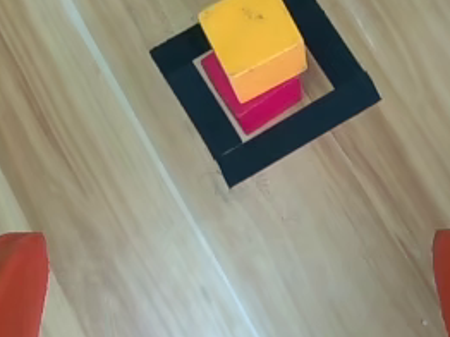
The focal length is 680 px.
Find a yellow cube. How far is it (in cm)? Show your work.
Position in the image: (255, 38)
Endpoints: (219, 58), (293, 21)
Span in the image = sqrt((293 - 219)**2 + (58 - 21)**2) = 83 px
Actual span ~ 4.0 cm
Depth = focal length * actual span / span in the image = 680 * 4.0 / 83 = 32.8 cm
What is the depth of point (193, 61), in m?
0.41
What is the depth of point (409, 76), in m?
0.39
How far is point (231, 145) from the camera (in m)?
0.40
